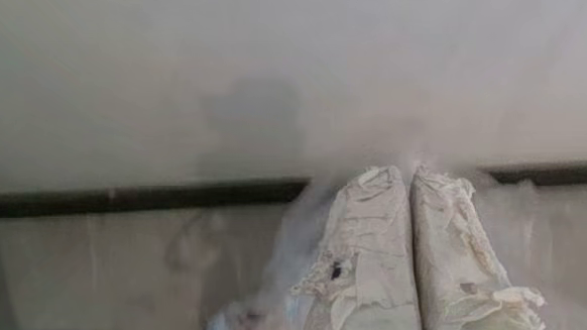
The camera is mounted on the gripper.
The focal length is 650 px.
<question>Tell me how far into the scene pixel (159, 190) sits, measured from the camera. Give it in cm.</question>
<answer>approximately 74.1cm</answer>
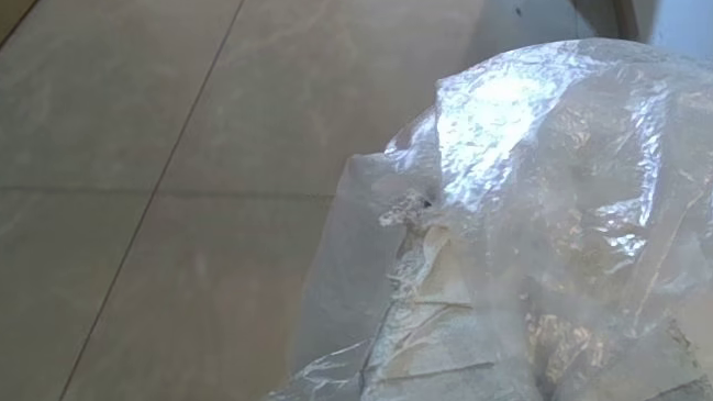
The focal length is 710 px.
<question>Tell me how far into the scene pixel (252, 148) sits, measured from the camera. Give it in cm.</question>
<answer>approximately 107.9cm</answer>
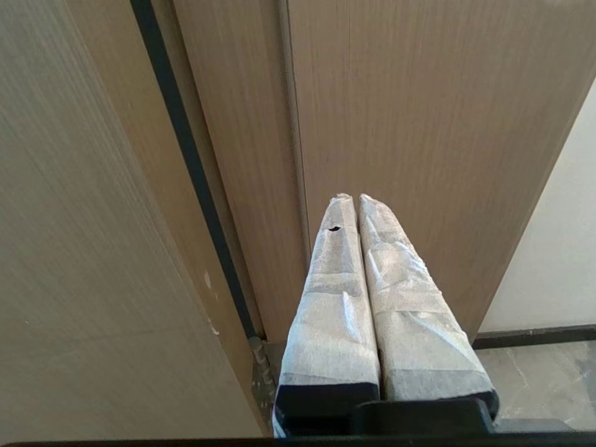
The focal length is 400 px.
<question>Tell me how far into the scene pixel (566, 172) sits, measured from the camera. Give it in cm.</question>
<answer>approximately 49.8cm</answer>
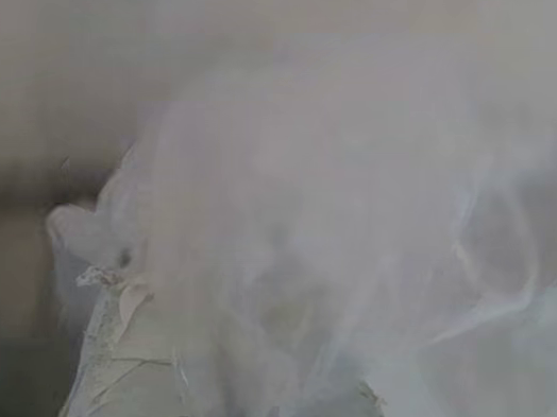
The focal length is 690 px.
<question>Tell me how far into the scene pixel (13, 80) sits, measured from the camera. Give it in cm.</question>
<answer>approximately 54.1cm</answer>
